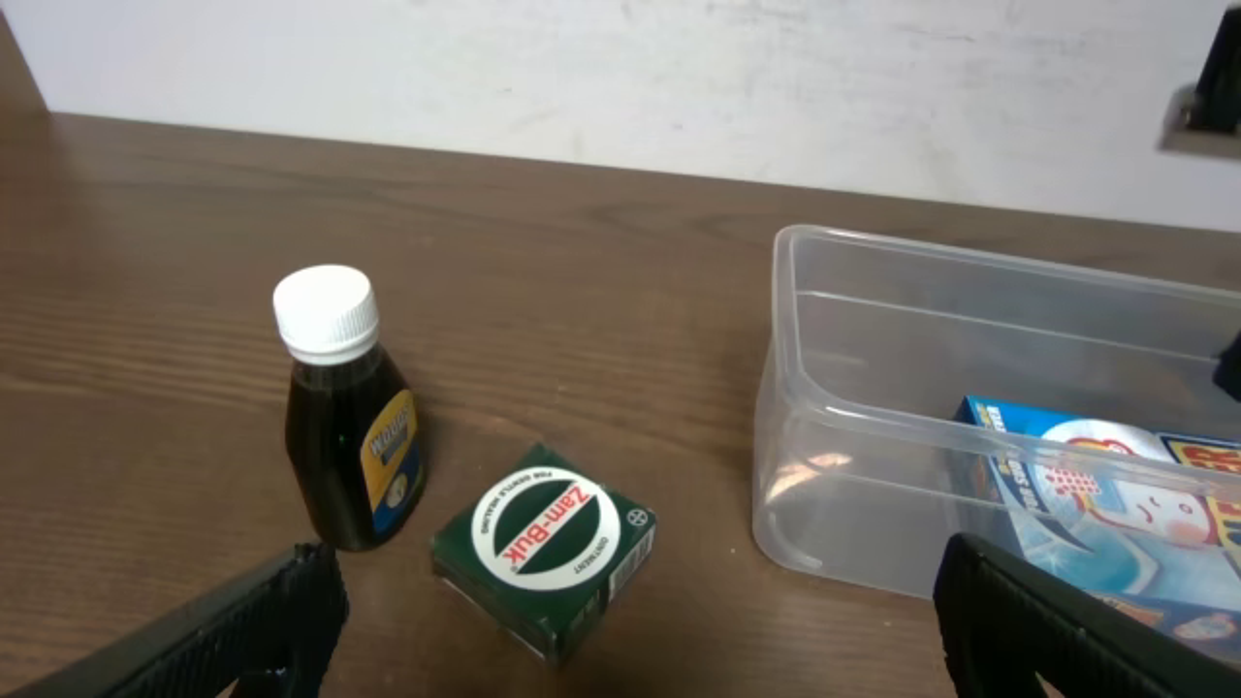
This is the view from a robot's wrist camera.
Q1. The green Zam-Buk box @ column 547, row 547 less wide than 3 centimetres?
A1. no

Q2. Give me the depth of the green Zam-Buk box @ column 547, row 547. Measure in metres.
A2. 0.232 metres

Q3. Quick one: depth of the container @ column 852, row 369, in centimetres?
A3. 32.6 centimetres

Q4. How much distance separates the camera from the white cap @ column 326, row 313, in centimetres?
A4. 19.8 centimetres

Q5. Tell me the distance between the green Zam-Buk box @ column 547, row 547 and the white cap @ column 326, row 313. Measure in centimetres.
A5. 11.2 centimetres

